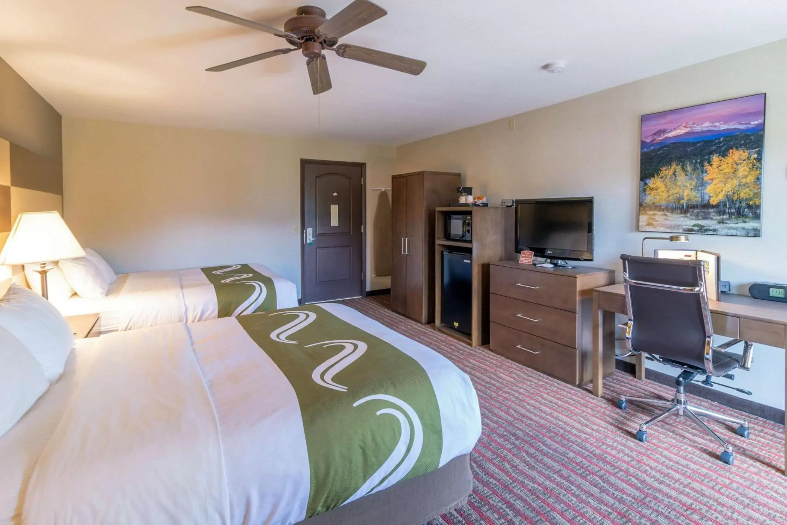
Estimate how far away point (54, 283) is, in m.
3.053
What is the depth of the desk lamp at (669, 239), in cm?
273.4
